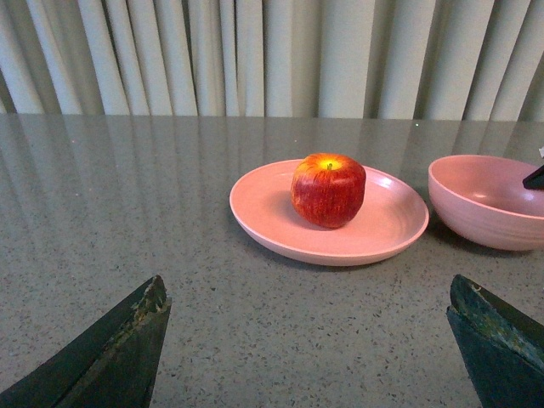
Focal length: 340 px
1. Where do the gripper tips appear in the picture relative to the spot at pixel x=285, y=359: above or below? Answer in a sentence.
In the picture, the gripper tips are above the spot at pixel x=285, y=359.
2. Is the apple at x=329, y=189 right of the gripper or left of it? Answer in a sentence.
In the photo, the apple at x=329, y=189 is found to the right of the gripper.
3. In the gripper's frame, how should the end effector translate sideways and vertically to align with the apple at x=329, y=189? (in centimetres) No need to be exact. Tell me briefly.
Move 4cm right and 6cm down.
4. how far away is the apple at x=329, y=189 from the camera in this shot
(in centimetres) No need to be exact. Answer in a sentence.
From the viewpoint of this photo, the apple at x=329, y=189 is 30cm away.
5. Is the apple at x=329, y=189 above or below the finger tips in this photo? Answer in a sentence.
The apple at x=329, y=189 appears above the finger tips in the photo.
